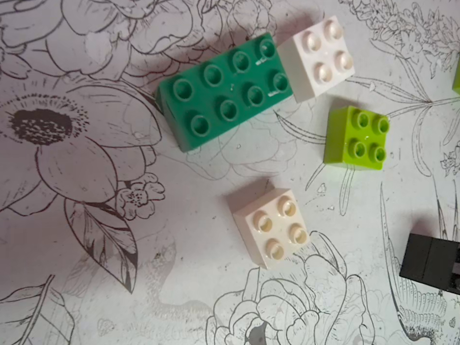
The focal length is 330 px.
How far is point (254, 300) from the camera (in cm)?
19.9
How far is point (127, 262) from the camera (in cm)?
16.7
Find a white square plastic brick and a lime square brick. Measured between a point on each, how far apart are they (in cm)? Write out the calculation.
White square plastic brick: at (316, 60), depth ≈ 17.9 cm
Lime square brick: at (355, 139), depth ≈ 19.4 cm
Offset in the image plane ≈ 4.5 cm
Depth offset = 19.4 - 17.9 = 1.5 cm
Straight-line distance = sqrt(offset in the image plane^2 + depth offset^2) = sqrt(4.5^2 + 1.5^2) = 4.7 cm
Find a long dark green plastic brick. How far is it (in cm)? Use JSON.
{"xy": [212, 96], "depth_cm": 15.7}
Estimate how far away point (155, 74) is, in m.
0.164
